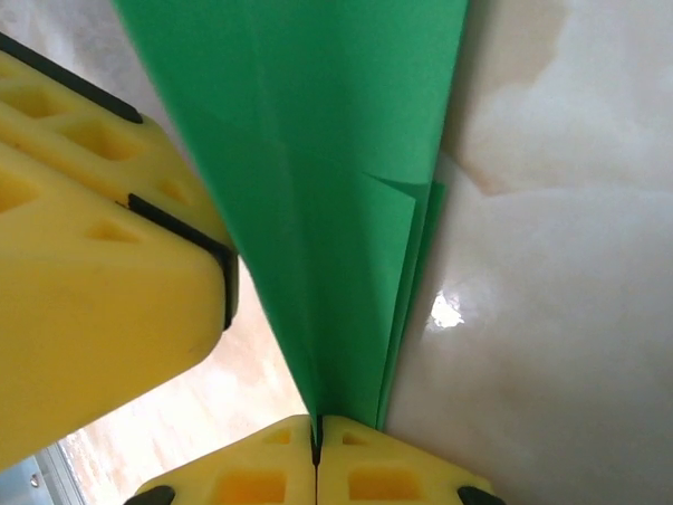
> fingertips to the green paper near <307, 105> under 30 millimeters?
nope
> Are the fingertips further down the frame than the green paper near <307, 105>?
yep
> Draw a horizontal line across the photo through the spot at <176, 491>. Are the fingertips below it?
nope
